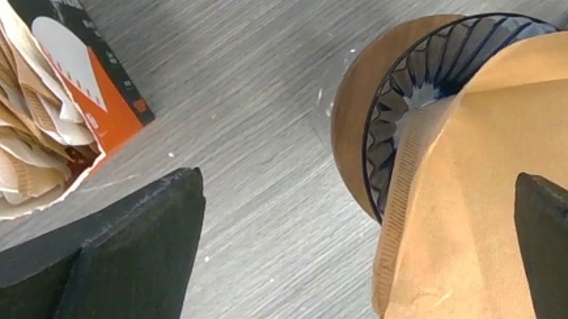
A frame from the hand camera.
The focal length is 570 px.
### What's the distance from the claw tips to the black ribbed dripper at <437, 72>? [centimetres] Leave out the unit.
7

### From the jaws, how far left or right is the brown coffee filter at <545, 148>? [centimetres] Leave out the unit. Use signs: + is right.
6

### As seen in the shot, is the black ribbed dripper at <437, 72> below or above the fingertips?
above

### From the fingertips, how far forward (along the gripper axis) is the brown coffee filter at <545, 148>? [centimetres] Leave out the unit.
3

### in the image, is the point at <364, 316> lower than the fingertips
yes

